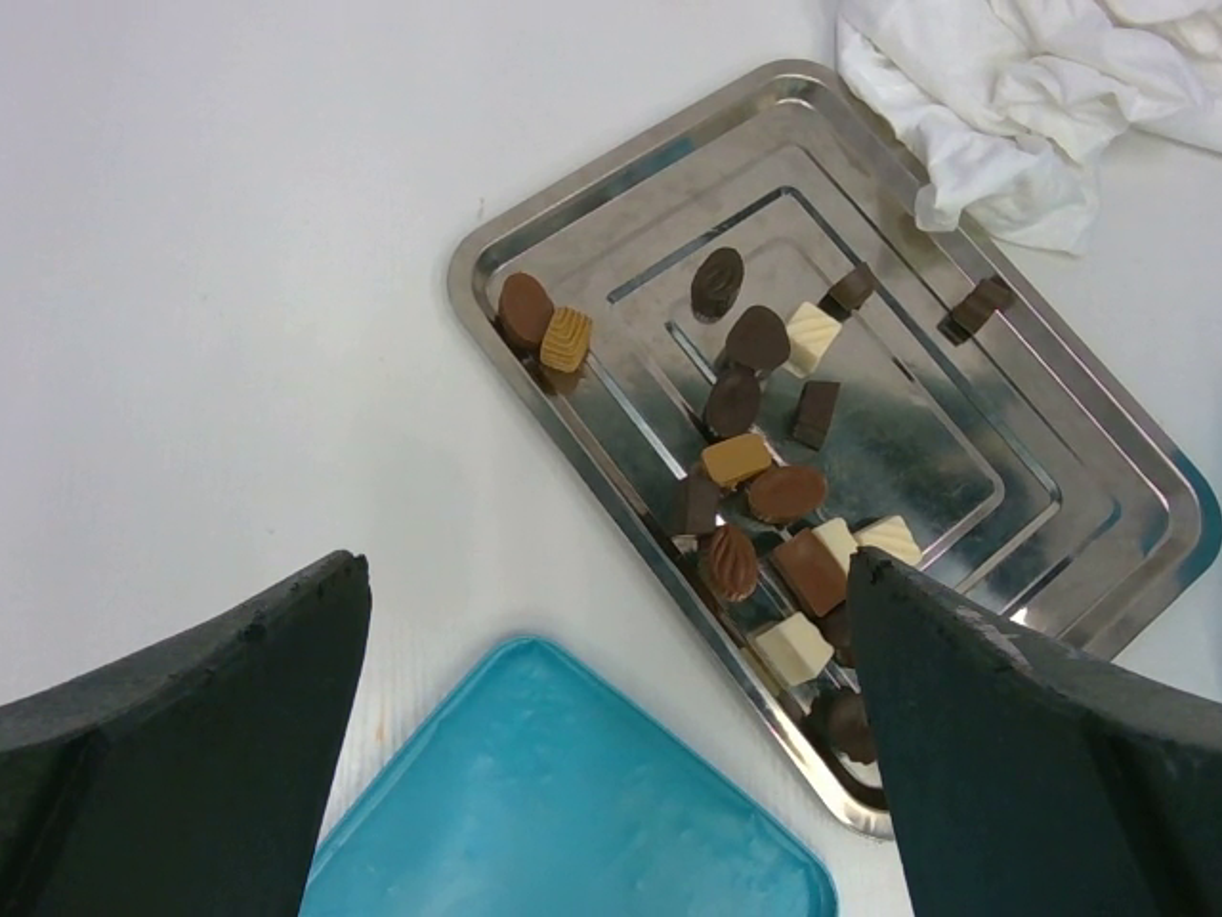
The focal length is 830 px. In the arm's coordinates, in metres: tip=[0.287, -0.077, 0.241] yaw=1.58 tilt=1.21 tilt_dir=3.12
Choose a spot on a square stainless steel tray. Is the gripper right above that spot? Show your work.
Square stainless steel tray: at (993, 440)
Spot straight below the gripper: (568, 665)
Error right in the picture: about 0.216 m
Error up in the picture: about 0.111 m
Picture right, in the arm's axes = (cos(yaw), sin(yaw)) = (cos(1.58), sin(1.58)) = (-0.009, 1.000)
Picture up, in the arm's axes = (-sin(yaw), cos(yaw)) = (-1.000, -0.009)
Move = error right * picture right + error up * picture up = 0.216 * (-0.009, 1.000) + 0.111 * (-1.000, -0.009) = (-0.113, 0.215) m
Goal = tip + move = (0.287, -0.077) + (-0.113, 0.215) = (0.174, 0.138) m
Distance to move = sqrt((-0.113)^2 + 0.215^2) = 0.243 m
Lined up (within 0.02 m)? 0.243 >= 0.02, so no
